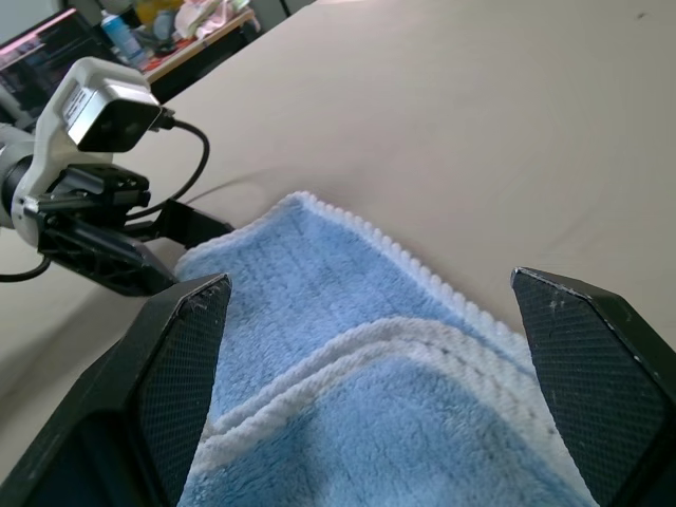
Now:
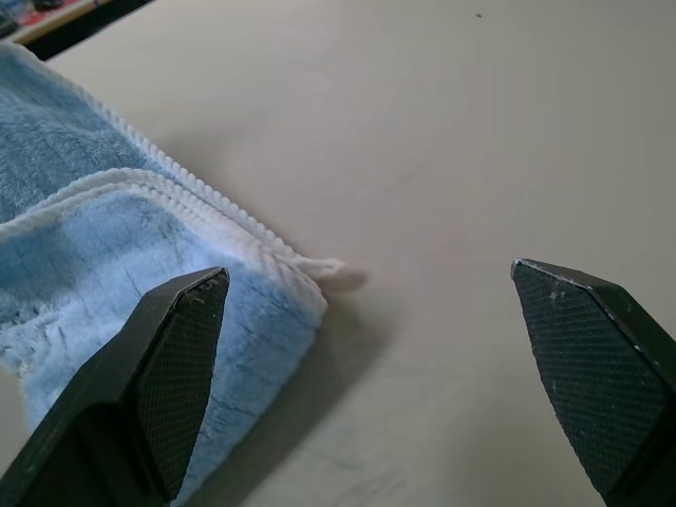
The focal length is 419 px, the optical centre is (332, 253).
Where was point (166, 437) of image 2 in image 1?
on the gripper
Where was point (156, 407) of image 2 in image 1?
on the gripper
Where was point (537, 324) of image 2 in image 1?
on the gripper
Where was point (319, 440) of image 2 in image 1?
out of view
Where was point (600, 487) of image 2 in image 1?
on the gripper
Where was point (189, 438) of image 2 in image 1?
on the gripper
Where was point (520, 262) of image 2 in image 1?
on the gripper
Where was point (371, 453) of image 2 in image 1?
out of view
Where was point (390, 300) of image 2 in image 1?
hidden
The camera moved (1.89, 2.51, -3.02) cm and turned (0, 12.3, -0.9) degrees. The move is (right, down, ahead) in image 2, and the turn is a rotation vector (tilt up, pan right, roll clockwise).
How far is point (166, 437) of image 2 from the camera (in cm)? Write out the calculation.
In image 1: it moves with the camera, so can't triangulate
Estimated depth ≈ 6.6 cm
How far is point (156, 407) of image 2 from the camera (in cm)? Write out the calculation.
In image 1: it moves with the camera, so can't triangulate
Estimated depth ≈ 6.3 cm
